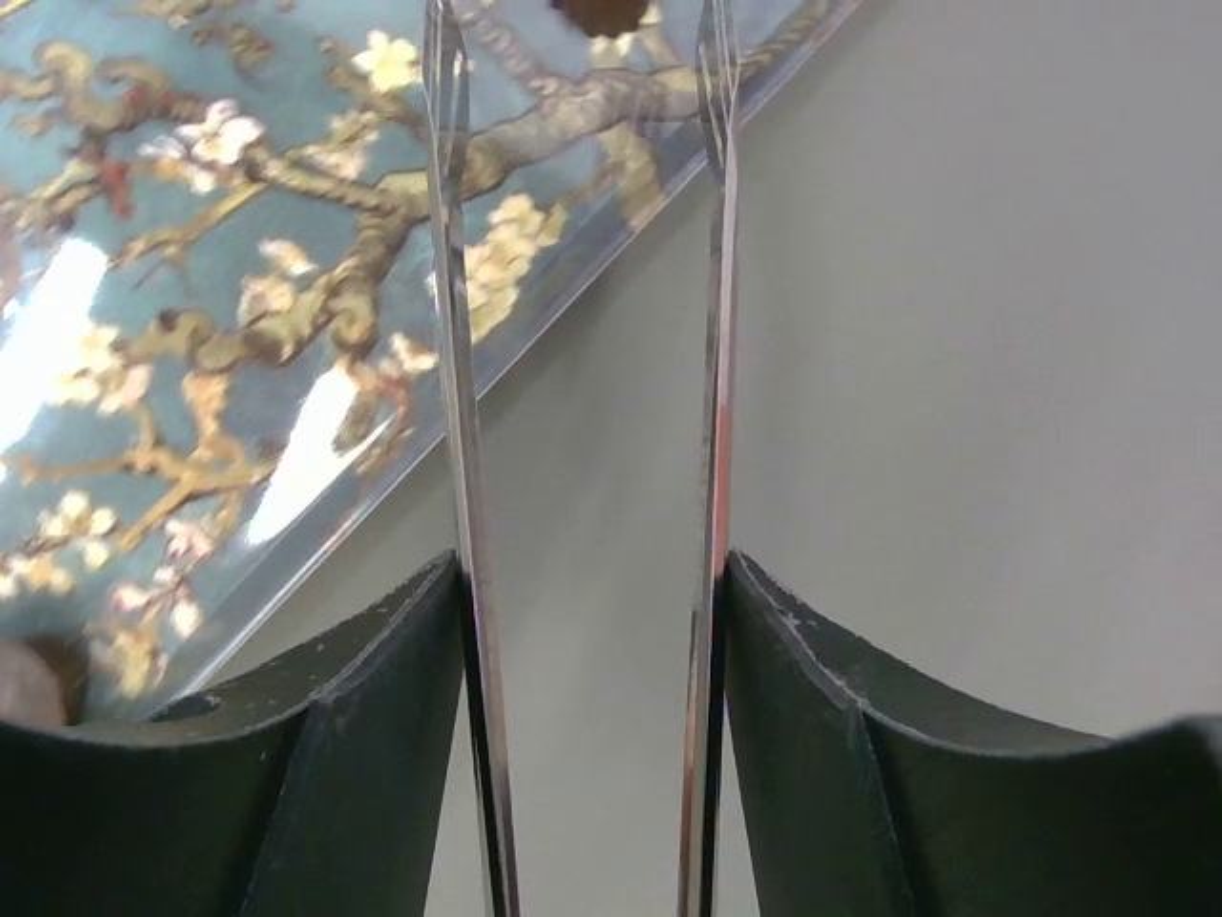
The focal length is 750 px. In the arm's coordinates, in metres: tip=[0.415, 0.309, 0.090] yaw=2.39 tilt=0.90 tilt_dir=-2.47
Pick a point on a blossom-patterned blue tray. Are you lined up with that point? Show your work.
Blossom-patterned blue tray: pixel (218, 383)
Spot straight below the gripper: (550, 536)
Gap right in the image ≈ -0.087 m
Gap up in the image ≈ 0.040 m
Image right, in the arm's axes = (cos(yaw), sin(yaw)) = (cos(2.39), sin(2.39)) = (-0.731, 0.683)
Image up, in the arm's axes = (-sin(yaw), cos(yaw)) = (-0.683, -0.731)
Move = gap right × image right + gap up × image up = -0.087 × (-0.731, 0.683) + 0.040 × (-0.683, -0.731) = (0.036, -0.089) m
Goal = tip + move = (0.415, 0.309) + (0.036, -0.089) = (0.451, 0.220) m
Distance to move = √(0.036² + (-0.089)²) = 0.096 m
Lined up (within 0.02 m)? 0.096 ≥ 0.02, so no
